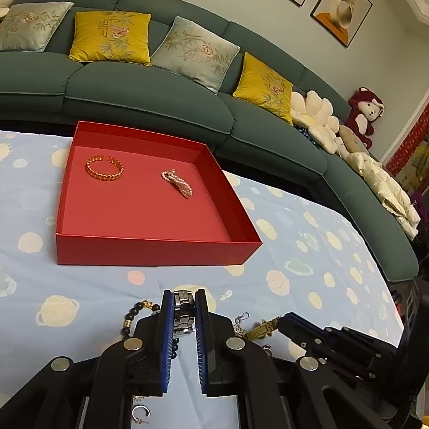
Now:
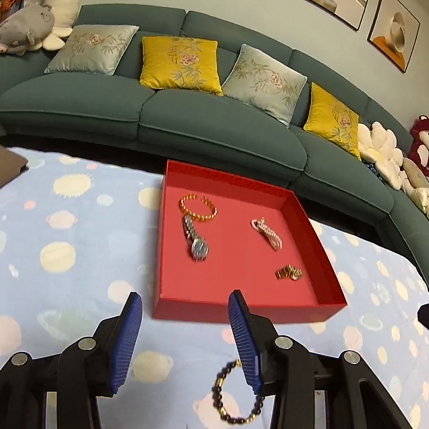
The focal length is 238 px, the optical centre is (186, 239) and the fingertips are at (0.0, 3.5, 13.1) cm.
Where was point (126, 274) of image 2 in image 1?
[35, 226]
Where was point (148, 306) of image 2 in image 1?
[54, 253]
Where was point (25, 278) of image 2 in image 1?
out of view
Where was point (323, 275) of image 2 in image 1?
[234, 216]
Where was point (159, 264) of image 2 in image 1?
[61, 209]
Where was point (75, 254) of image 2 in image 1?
out of view
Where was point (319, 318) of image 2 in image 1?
[235, 260]
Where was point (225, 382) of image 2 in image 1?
[133, 323]
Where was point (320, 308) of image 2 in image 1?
[232, 247]
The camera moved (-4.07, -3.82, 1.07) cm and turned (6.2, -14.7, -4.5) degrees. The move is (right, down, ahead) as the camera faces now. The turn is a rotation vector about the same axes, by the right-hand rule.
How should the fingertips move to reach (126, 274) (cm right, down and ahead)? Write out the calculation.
In image 1: (35, 226)
Lens distortion: too large to triangulate
Depth by eye ≈ 26.0 cm
Right of the camera ≈ -6.7 cm
Down from the camera ≈ 3.9 cm
Offset = (right, down, depth) − fingertips = (-6.7, 3.9, 26.0) − (0.0, 3.5, 13.1) = (-6.7, 0.4, 12.9) cm
Would closing now pinch that exact spot? no
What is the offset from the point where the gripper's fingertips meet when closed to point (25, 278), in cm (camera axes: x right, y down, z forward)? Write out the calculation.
In image 1: out of view, so can't triangulate
Depth by eye ≈ 21.6 cm
Right of the camera ≈ -17.8 cm
Down from the camera ≈ 4.3 cm
Offset = (right, down, depth) − fingertips = (-17.8, 4.3, 21.6) − (0.0, 3.5, 13.1) = (-17.8, 0.8, 8.5) cm
Would closing now pinch that exact spot? no
